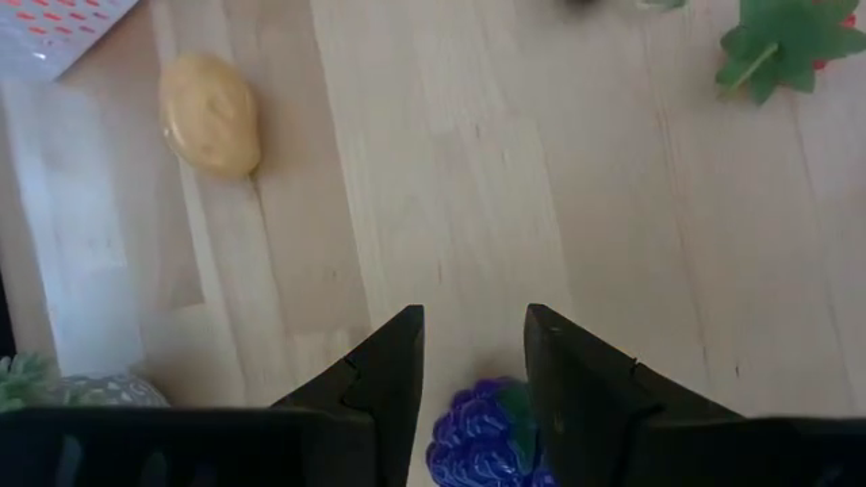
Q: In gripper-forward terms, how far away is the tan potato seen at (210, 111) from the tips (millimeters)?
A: 107 millimeters
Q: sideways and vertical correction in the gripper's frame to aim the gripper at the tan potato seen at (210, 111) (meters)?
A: left: 0.11 meters and up: 0.05 meters
